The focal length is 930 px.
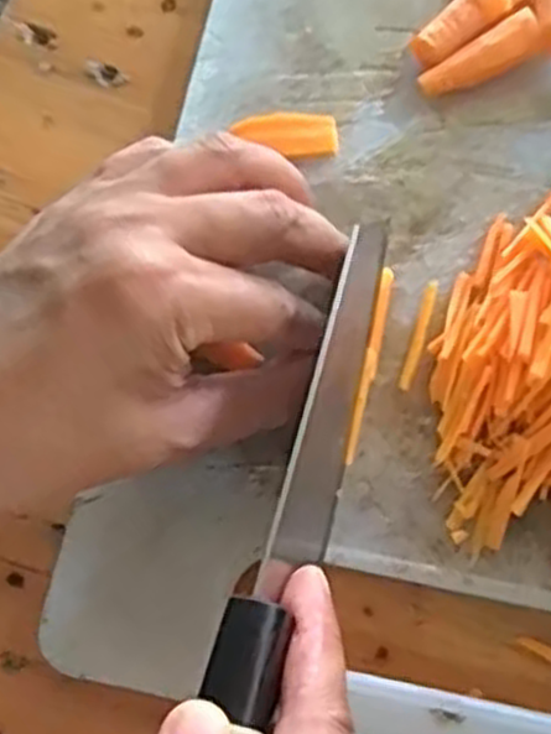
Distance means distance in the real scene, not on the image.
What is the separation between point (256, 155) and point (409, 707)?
180mm

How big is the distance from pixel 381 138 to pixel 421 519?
14.1cm

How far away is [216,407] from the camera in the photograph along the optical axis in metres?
0.29

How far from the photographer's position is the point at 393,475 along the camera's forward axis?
1.021 ft

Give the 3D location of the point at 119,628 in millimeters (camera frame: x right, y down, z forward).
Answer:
(-50, 84, 296)

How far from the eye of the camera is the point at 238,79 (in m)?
0.36

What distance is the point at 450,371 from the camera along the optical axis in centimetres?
31.3

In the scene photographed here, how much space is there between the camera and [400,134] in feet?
1.15

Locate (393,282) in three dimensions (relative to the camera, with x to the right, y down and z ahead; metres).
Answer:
(0.042, -0.029, 0.332)

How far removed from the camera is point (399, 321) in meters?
0.33

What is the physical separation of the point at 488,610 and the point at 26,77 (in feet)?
0.86

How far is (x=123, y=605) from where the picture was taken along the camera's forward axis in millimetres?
298

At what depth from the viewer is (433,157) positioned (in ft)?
1.14

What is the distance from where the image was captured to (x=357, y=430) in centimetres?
31.0

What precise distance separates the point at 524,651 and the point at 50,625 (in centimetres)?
15.6

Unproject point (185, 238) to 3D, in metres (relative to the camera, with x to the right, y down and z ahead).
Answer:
(-0.025, -0.035, 0.273)
